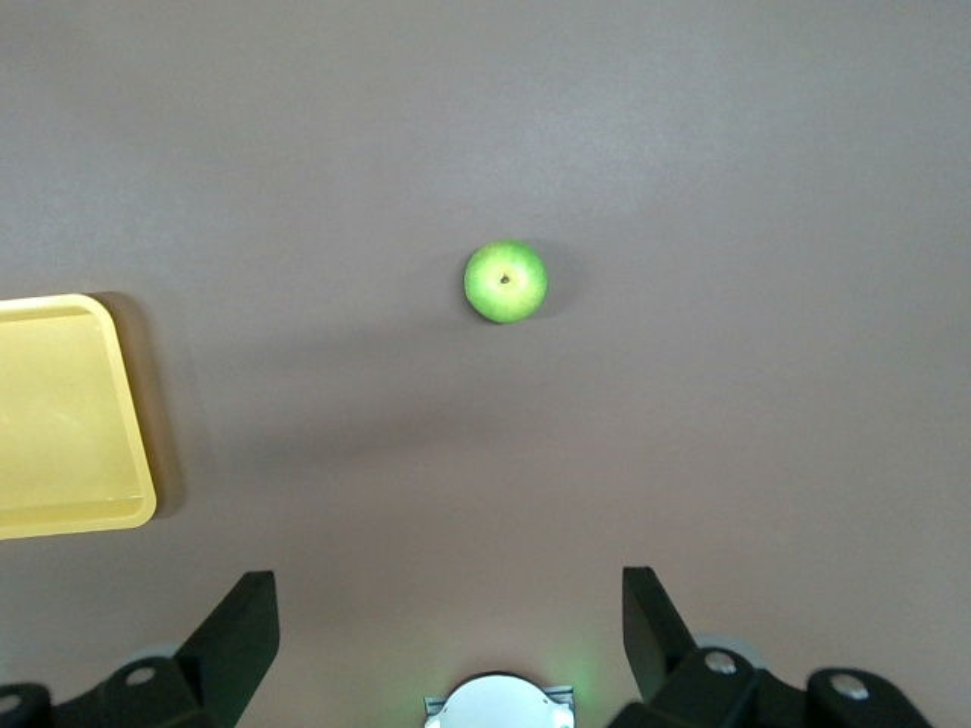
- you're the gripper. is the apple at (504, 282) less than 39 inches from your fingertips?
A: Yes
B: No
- A
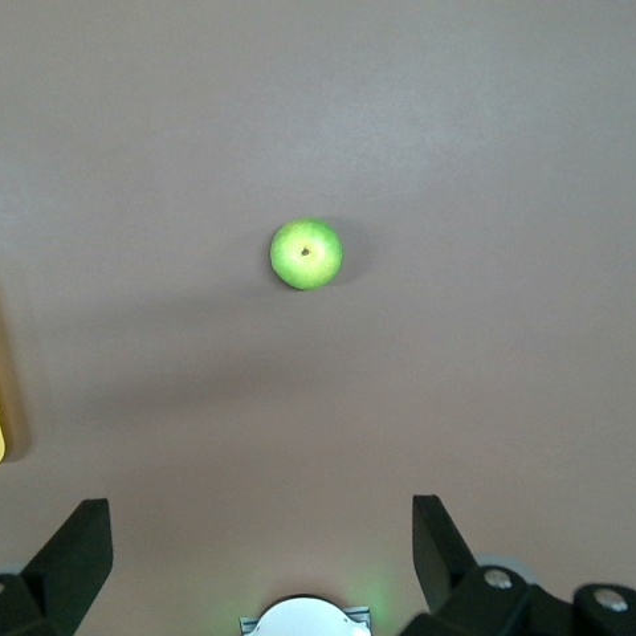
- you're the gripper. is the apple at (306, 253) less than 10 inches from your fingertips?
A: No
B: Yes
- A
